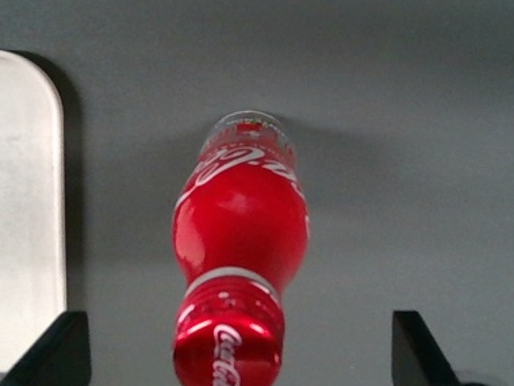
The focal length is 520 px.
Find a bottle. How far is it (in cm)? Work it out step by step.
Location: (241, 217)
Opposite edges: (177, 258), (302, 258)
Size in pixels = 302 - 177 = 125 px
True size ≈ 4.1 cm
Depth = focal length * true size / size in pixels = 520 * 4.1 / 125 = 17.1 cm
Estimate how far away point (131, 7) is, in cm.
27.1
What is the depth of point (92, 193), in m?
0.295
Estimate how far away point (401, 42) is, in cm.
28.0
